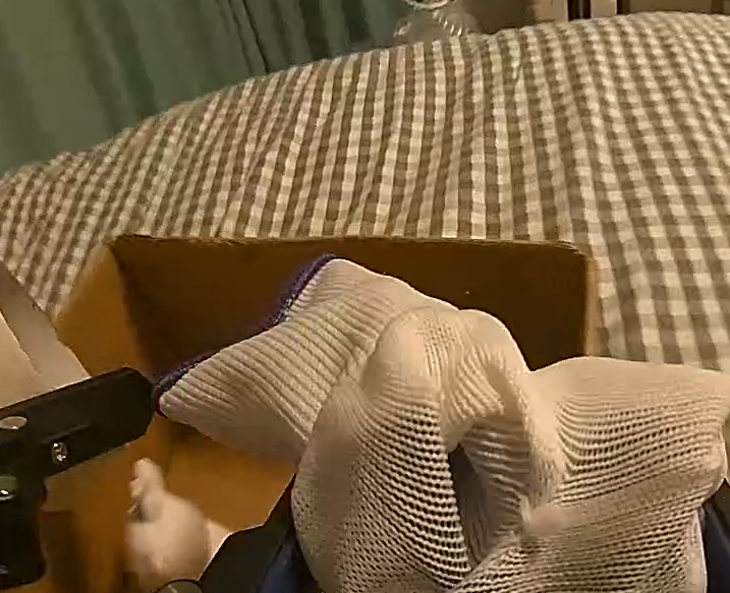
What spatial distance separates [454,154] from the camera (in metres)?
0.462

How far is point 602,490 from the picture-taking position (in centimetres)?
8.4

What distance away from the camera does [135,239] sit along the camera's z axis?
0.275m

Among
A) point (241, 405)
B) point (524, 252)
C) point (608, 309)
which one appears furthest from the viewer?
point (608, 309)

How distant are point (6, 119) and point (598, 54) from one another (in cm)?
114.1

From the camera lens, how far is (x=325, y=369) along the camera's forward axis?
11.6cm

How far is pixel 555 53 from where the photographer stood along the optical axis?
51.4 centimetres

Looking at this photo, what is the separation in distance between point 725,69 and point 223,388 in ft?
1.735

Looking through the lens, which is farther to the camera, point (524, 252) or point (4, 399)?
point (524, 252)

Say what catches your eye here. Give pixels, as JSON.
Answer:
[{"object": "white mesh sock", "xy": [504, 453]}, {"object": "box", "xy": [276, 489]}]

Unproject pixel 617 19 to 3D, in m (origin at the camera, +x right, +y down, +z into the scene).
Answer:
(0.233, -0.274, 0.533)

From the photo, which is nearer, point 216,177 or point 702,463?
point 702,463

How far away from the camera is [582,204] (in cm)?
37.0

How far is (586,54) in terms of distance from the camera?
1.637 ft

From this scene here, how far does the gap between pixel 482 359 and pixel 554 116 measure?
40.4 cm

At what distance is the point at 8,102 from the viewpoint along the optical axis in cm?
111.2

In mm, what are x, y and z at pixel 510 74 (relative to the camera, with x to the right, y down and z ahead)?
(120, -194, 511)

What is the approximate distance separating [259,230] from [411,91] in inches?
7.56
